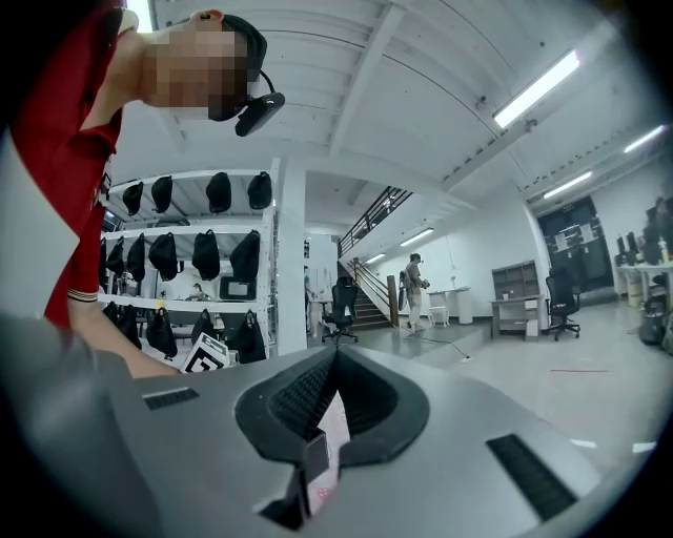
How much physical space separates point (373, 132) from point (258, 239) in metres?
1.920

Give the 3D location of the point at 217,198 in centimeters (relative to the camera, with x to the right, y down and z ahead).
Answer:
(-71.5, -40.8, 75.8)

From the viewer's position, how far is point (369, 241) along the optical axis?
16.868ft

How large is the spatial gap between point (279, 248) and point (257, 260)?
549 mm

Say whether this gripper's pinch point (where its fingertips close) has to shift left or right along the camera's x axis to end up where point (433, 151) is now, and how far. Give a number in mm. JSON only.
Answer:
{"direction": "right", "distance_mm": 1383}

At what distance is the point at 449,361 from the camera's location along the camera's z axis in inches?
67.84

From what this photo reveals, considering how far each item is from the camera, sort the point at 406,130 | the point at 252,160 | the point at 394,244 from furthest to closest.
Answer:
the point at 394,244 → the point at 252,160 → the point at 406,130

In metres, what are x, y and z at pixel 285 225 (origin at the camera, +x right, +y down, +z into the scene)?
(-0.473, -0.374, 1.353)

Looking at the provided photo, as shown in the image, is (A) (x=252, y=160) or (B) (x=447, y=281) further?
(B) (x=447, y=281)

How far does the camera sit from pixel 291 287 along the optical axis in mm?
1257

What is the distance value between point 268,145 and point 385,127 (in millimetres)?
1441

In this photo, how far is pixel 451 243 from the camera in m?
3.487

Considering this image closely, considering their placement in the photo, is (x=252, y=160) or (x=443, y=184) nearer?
(x=252, y=160)

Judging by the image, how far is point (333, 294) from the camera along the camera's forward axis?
2.667 meters

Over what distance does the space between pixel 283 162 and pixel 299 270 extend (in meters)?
1.453

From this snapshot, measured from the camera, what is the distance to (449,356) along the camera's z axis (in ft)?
5.734

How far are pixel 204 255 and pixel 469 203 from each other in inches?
164.37

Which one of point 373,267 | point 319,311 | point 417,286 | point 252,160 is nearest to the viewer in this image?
point 252,160

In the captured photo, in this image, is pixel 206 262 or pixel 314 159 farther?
pixel 314 159

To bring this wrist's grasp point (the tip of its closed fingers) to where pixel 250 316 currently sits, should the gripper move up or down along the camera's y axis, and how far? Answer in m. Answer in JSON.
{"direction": "down", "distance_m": 0.192}

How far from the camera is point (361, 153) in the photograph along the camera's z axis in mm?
1929

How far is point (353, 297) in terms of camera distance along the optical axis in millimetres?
2728

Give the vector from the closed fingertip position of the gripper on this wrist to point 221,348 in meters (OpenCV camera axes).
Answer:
(-0.213, 0.100, 0.133)

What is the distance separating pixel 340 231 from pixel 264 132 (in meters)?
4.481

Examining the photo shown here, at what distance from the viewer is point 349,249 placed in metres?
5.506

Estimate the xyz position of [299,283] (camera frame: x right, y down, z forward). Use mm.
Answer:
(-324, 132, 1281)

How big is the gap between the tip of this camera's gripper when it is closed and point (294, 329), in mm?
1220
